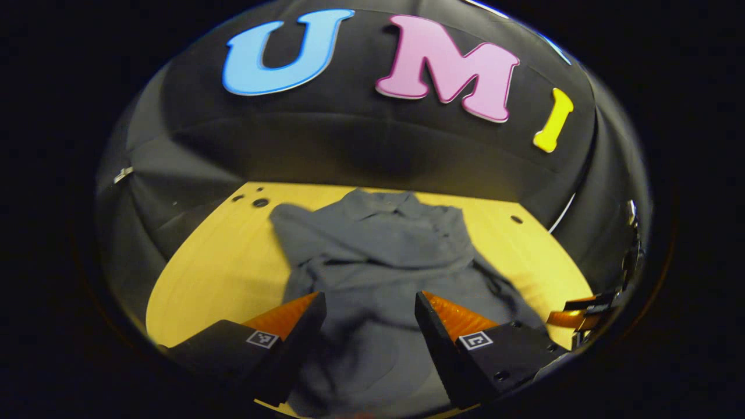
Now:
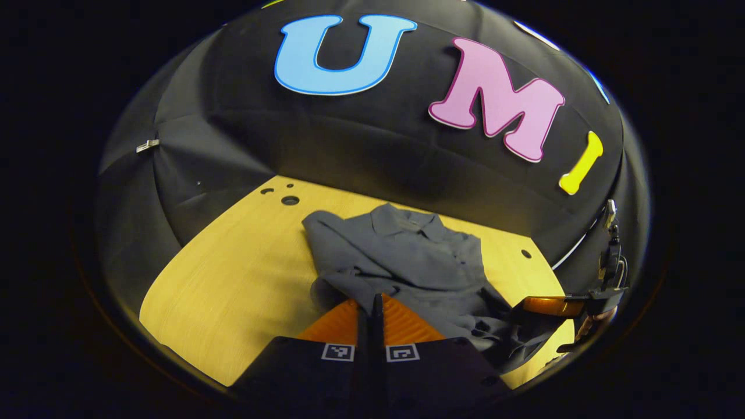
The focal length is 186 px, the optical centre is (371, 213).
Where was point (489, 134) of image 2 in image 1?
[445, 100]
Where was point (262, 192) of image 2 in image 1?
[233, 200]
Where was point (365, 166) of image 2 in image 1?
[328, 155]
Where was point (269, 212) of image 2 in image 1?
[241, 217]
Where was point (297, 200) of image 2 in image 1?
[267, 201]
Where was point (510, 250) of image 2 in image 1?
[498, 218]
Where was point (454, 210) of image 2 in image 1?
[430, 185]
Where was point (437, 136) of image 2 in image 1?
[392, 111]
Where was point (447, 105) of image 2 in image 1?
[395, 78]
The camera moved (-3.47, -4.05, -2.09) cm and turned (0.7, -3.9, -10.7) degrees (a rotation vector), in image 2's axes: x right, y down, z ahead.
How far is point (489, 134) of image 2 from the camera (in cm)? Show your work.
In image 1: (445, 100)
Lens distortion: too large to triangulate
Depth ≈ 34.1 cm
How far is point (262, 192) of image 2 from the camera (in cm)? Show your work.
In image 1: (233, 200)
Lens distortion: too large to triangulate
Depth ≈ 50.3 cm
